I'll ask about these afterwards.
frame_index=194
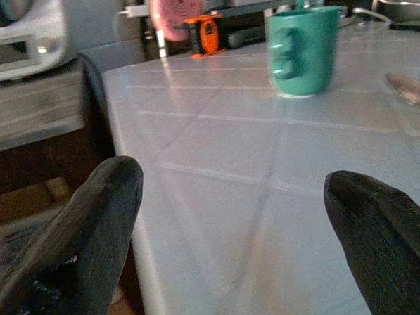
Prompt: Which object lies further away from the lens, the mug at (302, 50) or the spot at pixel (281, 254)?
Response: the mug at (302, 50)

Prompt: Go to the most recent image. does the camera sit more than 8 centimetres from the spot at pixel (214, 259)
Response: yes

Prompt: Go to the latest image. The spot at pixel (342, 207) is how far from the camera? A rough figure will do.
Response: 9 centimetres

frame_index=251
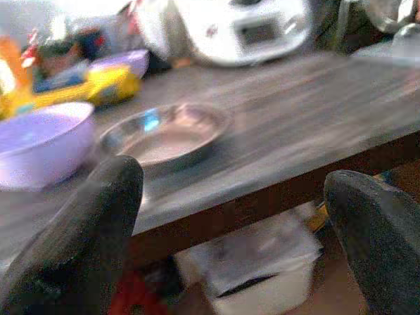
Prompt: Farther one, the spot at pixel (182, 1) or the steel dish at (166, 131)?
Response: the spot at pixel (182, 1)

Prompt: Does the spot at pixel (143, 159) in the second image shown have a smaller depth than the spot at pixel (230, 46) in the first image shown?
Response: yes

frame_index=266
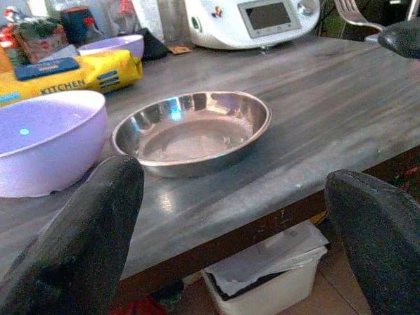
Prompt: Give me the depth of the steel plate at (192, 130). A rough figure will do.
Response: 31 centimetres

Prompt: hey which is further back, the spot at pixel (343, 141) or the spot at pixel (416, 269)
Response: the spot at pixel (343, 141)

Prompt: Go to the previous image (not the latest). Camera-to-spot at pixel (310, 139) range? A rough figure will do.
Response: 32 centimetres

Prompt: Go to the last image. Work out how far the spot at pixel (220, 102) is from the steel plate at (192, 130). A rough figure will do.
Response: 5 centimetres

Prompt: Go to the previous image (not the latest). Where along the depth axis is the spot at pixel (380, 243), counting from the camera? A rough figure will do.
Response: 7 centimetres

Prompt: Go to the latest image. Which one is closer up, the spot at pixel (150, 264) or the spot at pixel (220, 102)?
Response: the spot at pixel (150, 264)

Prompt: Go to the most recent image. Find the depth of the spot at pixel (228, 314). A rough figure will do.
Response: 74 centimetres

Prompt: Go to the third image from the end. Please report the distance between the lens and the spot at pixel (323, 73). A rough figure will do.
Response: 32 centimetres

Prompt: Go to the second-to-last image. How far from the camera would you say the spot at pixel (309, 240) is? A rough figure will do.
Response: 77 centimetres

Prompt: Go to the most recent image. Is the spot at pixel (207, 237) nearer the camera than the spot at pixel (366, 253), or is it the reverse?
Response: the spot at pixel (366, 253)

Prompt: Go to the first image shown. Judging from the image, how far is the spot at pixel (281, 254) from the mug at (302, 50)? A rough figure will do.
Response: 23 centimetres

